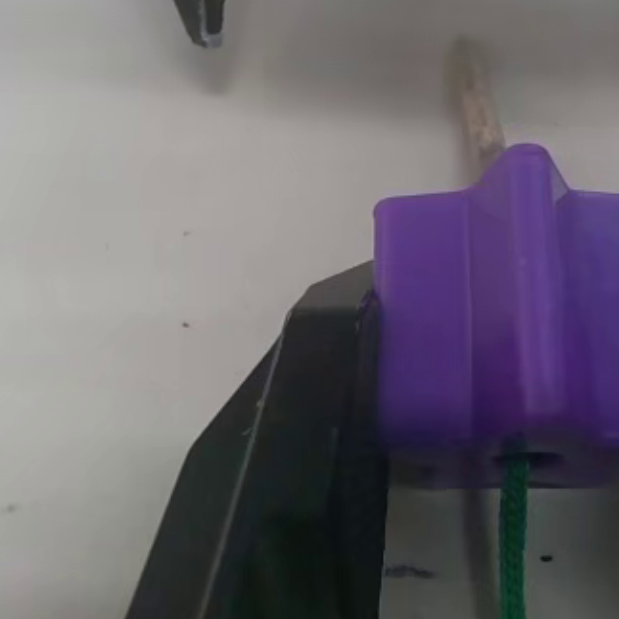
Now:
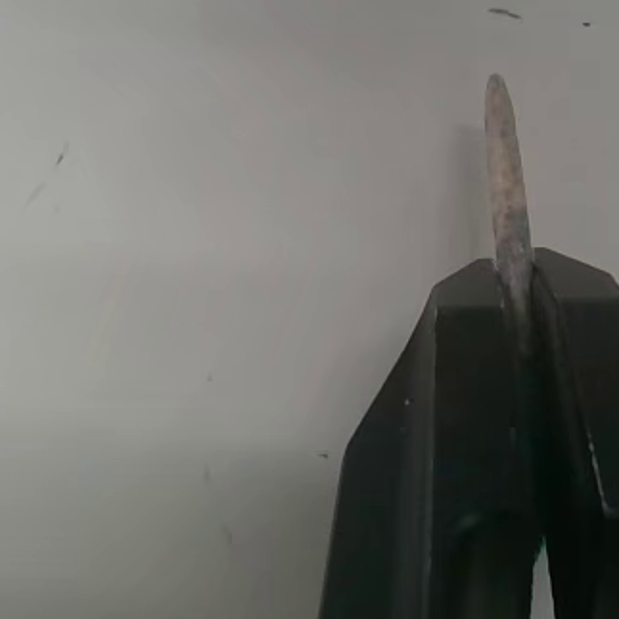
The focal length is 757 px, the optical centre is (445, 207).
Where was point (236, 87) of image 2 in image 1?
out of view
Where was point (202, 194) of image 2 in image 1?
out of view
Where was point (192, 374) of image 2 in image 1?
out of view
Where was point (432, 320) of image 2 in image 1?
on the gripper
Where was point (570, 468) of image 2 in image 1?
on the gripper
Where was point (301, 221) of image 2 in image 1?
out of view
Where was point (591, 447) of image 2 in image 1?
on the gripper
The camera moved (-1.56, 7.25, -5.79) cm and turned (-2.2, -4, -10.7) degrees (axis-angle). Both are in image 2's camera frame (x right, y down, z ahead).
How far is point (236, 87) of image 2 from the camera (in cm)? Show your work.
Same point in image 1: out of view, so can't triangulate
Depth by eye ≈ 12.9 cm
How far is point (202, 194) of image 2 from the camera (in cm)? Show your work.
Same point in image 1: out of view, so can't triangulate
Depth by eye ≈ 11.9 cm
